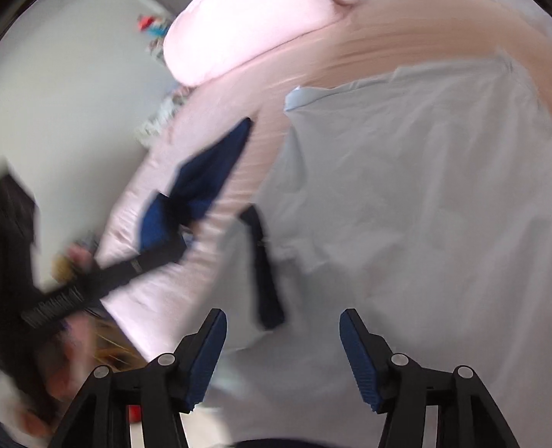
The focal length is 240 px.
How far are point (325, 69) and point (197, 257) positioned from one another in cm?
39.3

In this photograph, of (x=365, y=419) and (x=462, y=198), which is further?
(x=462, y=198)

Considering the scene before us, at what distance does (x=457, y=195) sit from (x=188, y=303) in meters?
0.31

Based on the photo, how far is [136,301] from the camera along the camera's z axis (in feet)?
1.30

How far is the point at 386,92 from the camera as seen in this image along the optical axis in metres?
0.23

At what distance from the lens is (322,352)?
0.477 feet

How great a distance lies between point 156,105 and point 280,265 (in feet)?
7.49

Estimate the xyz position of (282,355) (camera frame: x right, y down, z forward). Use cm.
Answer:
(0.4, 9.9, 16.1)

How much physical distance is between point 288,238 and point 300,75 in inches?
14.89

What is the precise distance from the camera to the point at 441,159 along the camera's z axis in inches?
5.94

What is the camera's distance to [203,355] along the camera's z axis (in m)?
0.07

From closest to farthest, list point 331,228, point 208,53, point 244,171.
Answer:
point 331,228, point 244,171, point 208,53

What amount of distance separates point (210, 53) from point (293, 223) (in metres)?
0.89

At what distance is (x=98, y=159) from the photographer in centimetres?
146.7

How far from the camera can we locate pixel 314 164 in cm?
23.7

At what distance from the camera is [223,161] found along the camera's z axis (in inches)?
14.68

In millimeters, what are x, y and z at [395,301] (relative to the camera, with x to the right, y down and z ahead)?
(73, 45, 126)

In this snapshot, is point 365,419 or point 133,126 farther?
point 133,126

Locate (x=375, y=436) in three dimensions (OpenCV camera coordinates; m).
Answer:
(0.058, 0.122, 0.087)

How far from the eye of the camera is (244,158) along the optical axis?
1.197 ft

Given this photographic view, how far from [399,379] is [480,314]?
0.08m

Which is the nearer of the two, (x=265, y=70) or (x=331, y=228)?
(x=331, y=228)

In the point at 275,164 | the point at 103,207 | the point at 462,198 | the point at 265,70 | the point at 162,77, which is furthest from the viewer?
the point at 162,77
